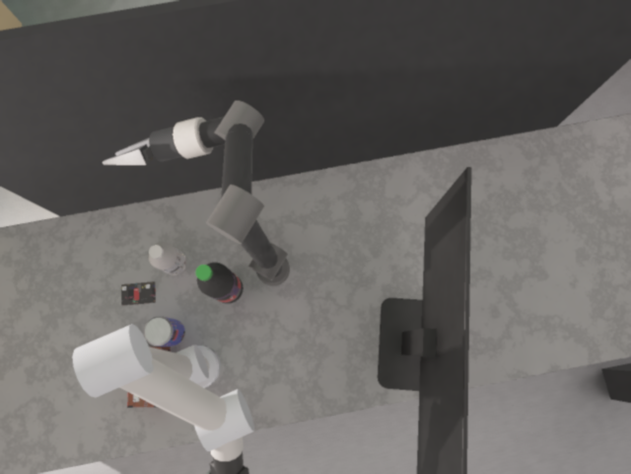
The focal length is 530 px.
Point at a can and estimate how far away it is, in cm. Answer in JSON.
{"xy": [164, 331], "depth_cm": 120.0}
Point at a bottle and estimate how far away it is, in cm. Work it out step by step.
Location: (219, 282)
Opposite edges: (211, 296), (226, 266)
Apparent span = sqrt((226 - 211)^2 + (296 - 266)^2) = 34 px
True span ≈ 7.1 cm
Depth = focal length * true span / apparent span = 530 * 7.1 / 34 = 110.7 cm
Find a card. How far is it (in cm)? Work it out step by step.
Location: (138, 293)
Opposite edges: (121, 295), (155, 292)
Apparent span = sqrt((155 - 121)^2 + (295 - 292)^2) = 34 px
True span ≈ 8.4 cm
Depth = focal length * true span / apparent span = 530 * 8.4 / 34 = 130.9 cm
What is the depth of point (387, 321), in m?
1.313
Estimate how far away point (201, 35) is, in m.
1.040
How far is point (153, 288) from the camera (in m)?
1.341
